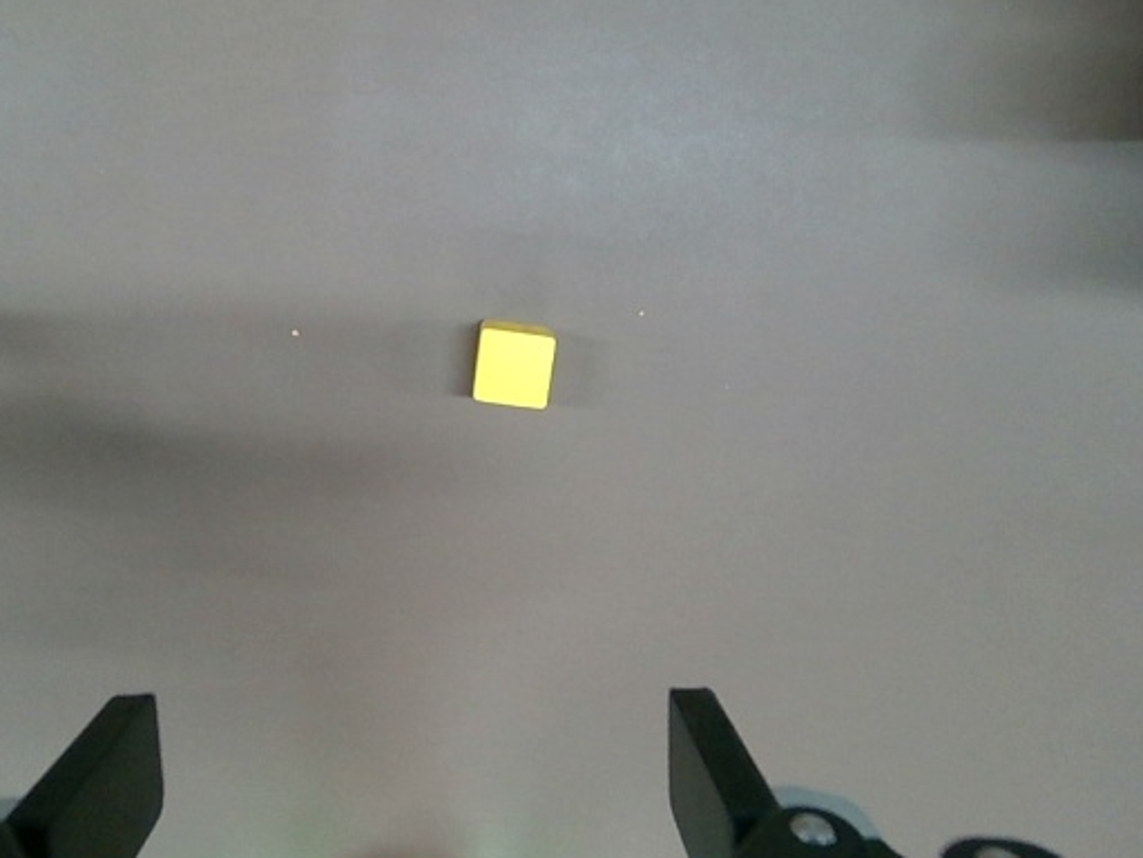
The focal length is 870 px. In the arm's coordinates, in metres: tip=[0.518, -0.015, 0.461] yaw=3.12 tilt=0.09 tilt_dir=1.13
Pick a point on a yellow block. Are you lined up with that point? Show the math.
Yellow block: pixel (514, 354)
Spot straight below the gripper: (474, 348)
Offset right in the picture ≈ 0.027 m
Offset up in the picture ≈ 0.003 m
Picture right, in the arm's axes = (cos(yaw), sin(yaw)) = (cos(3.12), sin(3.12)) = (-1.000, 0.022)
Picture up, in the arm's axes = (-sin(yaw), cos(yaw)) = (-0.022, -1.000)
Move = offset right × picture right + offset up × picture up = 0.027 × (-1.000, 0.022) + 0.003 × (-0.022, -1.000) = (-0.027, -0.002) m
New position = tip + move = (0.518, -0.015) + (-0.027, -0.002) = (0.491, -0.017) m
Length of the move = √((-0.027)² + (-0.002)²) = 0.027 m
Lined up (within 0.02 m)? 0.027 ≥ 0.02, so no
